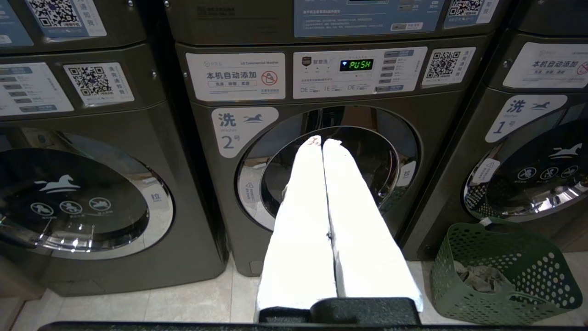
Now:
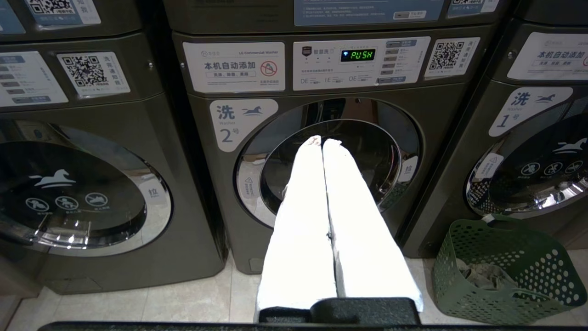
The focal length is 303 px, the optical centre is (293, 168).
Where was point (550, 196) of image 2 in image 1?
[546, 199]
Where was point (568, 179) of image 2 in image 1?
[564, 183]
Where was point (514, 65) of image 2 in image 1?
[509, 74]
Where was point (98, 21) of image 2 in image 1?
[104, 33]
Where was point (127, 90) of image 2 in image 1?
[131, 99]
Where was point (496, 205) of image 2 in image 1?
[493, 208]
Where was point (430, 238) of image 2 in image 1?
[429, 241]
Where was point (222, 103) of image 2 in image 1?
[224, 111]
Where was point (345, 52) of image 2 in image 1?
[344, 62]
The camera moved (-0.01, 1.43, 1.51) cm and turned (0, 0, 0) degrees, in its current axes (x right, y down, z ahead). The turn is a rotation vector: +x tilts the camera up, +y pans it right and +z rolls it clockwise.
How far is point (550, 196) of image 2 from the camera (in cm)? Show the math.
Same point in image 1: (546, 199)
Lens distortion: small
With the camera's turn undone = (546, 199) rotated by (0, 0, 0) degrees = (546, 199)
Disparity in x = 546 - 550 = -4 px, too small to triangulate
Depth by eye: about 103.7 cm
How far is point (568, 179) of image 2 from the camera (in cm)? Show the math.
Same point in image 1: (564, 183)
Lens distortion: small
With the camera's turn undone = (564, 183) rotated by (0, 0, 0) degrees = (564, 183)
Disparity in x = 564 - 568 = -4 px, too small to triangulate
Depth by eye: about 99.7 cm
